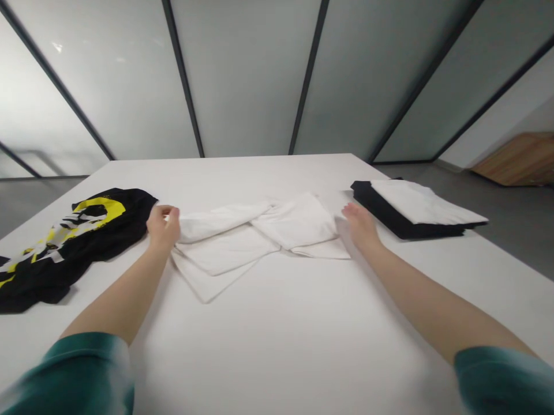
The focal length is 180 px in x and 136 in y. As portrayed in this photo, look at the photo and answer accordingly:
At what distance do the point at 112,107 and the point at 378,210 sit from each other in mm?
2086

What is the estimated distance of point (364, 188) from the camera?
0.628 meters

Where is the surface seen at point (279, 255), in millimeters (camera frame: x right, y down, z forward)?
(1, 143, 406)

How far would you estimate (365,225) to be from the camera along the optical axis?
0.440 meters

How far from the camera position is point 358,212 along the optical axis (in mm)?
475

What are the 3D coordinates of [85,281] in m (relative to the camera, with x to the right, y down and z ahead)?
(-0.394, 0.205, 0.298)

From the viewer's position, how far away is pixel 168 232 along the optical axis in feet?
1.052

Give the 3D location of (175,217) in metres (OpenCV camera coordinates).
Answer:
(-0.217, 0.027, 0.347)

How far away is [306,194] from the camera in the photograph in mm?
589

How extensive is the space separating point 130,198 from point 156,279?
1.331 feet

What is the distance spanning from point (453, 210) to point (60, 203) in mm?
1133

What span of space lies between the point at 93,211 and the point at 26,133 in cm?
237.1

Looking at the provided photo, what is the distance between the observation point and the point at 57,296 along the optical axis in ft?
0.838

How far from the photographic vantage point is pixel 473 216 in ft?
1.742

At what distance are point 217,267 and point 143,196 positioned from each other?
1.395 ft

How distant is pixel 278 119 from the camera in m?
1.761

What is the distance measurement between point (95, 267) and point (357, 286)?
1.809ft

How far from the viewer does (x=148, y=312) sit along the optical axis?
27.1 cm
